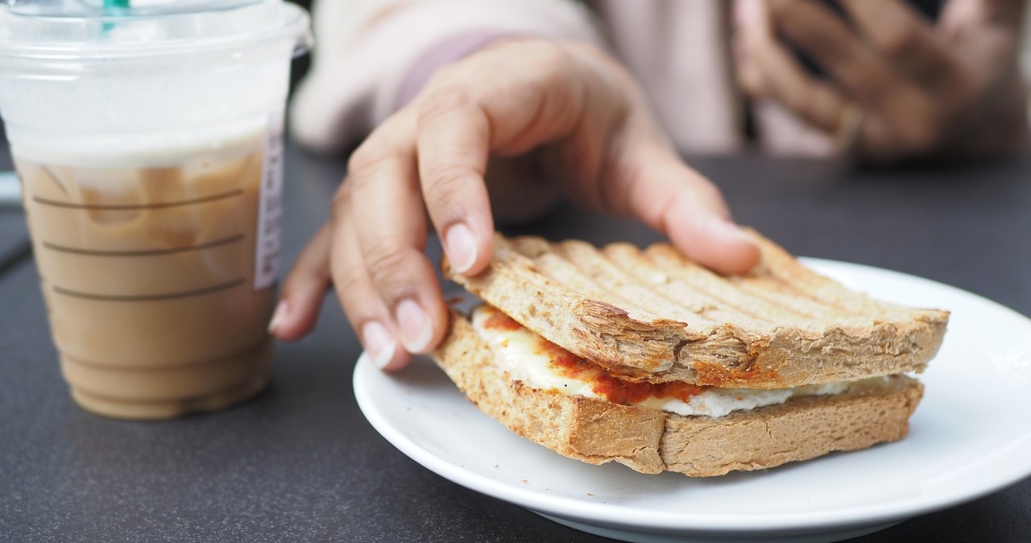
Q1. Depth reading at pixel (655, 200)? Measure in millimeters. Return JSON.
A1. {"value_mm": 507}

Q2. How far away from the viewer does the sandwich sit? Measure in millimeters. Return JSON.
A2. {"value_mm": 365}

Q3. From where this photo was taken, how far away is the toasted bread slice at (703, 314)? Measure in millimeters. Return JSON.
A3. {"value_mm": 411}

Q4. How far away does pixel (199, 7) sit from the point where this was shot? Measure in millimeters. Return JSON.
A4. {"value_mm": 424}

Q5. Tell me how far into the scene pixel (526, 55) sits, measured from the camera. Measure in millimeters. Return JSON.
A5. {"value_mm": 500}

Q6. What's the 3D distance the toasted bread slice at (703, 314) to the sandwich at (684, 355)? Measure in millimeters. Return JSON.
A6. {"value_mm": 48}

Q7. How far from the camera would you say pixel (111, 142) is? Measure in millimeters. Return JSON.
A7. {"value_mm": 413}

